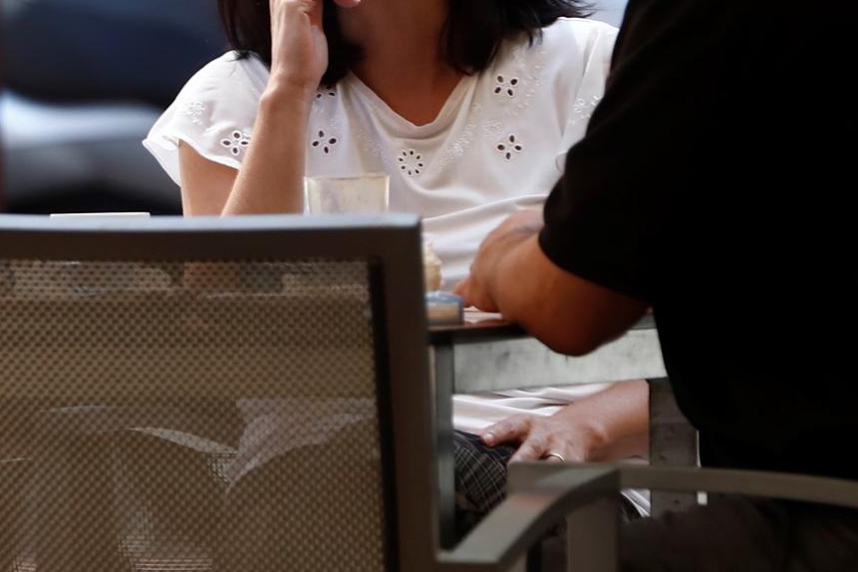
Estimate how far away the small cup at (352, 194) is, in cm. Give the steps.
Edges: (304, 195), (389, 193)
Actual size: about 8.2 cm
Size in pixels = sqrt((389 - 304)^2 + (195 - 193)^2) = 85 px
Focal length: about 9570 px
Depth = focal length * actual size / size in pixels = 9570 * 8.2 / 85 = 923.2 cm
